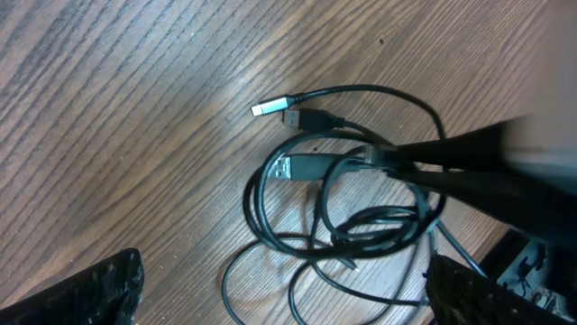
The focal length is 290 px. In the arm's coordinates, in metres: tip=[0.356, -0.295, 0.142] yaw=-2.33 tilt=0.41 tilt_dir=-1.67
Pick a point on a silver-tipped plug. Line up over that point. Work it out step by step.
Silver-tipped plug: pixel (267, 109)
Where the gripper would land: (228, 167)
Offset right in the image ≈ 0.033 m
Offset up in the image ≈ 0.045 m
Image right, in the arm's axes = (cos(yaw), sin(yaw)) = (cos(-2.33), sin(-2.33)) = (-0.688, -0.725)
Image up, in the arm's axes = (-sin(yaw), cos(yaw)) = (0.725, -0.688)
Move = offset right · image right + offset up · image up = 0.033 · (-0.688, -0.725) + 0.045 · (0.725, -0.688) = (0.010, -0.055) m
New position = tip + move = (0.356, -0.295) + (0.010, -0.055) = (0.366, -0.350) m
Distance to move = √(0.010² + (-0.055)²) = 0.056 m
Lined up before moving (within 0.02 m)? 0.056 ≥ 0.02, so no
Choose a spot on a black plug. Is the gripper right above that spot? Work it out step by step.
Black plug: pixel (305, 117)
Where the gripper would land: (228, 167)
Offset right in the image ≈ 0.064 m
Offset up in the image ≈ 0.039 m
Image right, in the arm's axes = (cos(yaw), sin(yaw)) = (cos(-2.33), sin(-2.33)) = (-0.688, -0.725)
Image up, in the arm's axes = (-sin(yaw), cos(yaw)) = (0.725, -0.688)
Move = offset right · image right + offset up · image up = 0.064 · (-0.688, -0.725) + 0.039 · (0.725, -0.688) = (-0.016, -0.073) m
New position = tip + move = (0.356, -0.295) + (-0.016, -0.073) = (0.340, -0.368) m
Distance to move = √((-0.016)² + (-0.073)²) = 0.075 m
Lined up (within 0.02 m)? 0.075 ≥ 0.02, so no
